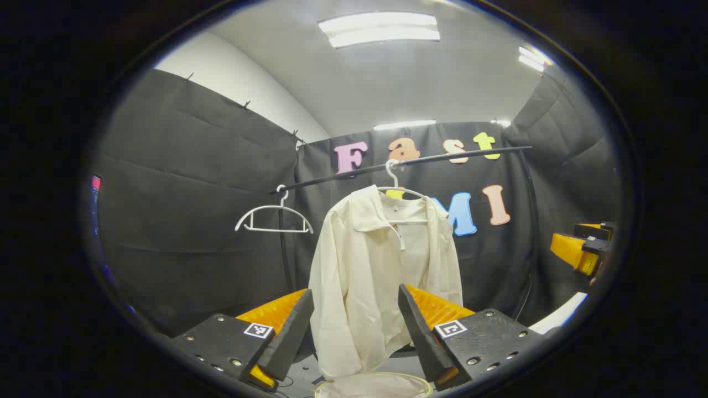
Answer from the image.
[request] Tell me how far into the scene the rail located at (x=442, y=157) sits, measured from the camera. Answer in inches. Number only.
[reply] 18.7
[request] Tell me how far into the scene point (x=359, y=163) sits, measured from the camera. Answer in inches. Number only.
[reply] 54.4
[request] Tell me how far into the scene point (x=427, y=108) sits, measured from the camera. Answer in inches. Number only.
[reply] 89.5
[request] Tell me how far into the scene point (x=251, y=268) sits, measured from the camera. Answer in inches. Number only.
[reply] 34.1
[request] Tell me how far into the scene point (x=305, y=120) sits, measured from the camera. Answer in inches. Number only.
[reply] 86.3
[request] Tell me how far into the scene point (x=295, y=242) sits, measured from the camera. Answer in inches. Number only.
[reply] 48.6
